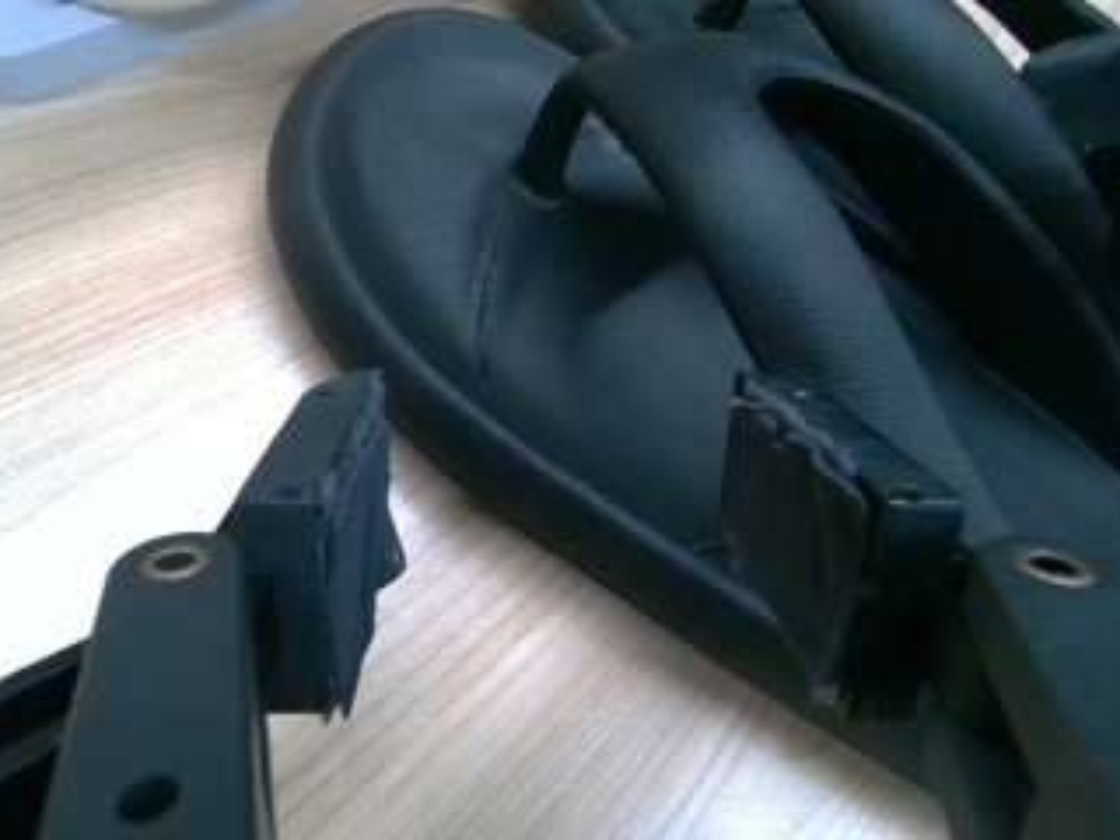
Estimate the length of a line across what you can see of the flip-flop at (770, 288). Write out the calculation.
Actual span ≈ 12.2 cm
Opposite edges: (582, 564), (897, 105)
Span in the image = √((897 − 582)² + (564 − 105)²) = 557 px
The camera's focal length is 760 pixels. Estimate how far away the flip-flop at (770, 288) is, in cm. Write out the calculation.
Distance from the camera = focal length × actual span / span in the image = 760 × 12.2 / 557 = 16.6 cm
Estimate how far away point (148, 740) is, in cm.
5.2
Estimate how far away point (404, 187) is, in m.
0.167
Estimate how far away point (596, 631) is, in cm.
15.3
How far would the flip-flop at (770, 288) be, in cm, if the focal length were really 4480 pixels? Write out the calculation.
Distance from the camera = focal length × actual span / span in the image = 4480 × 12.2 / 557 = 98.1 cm
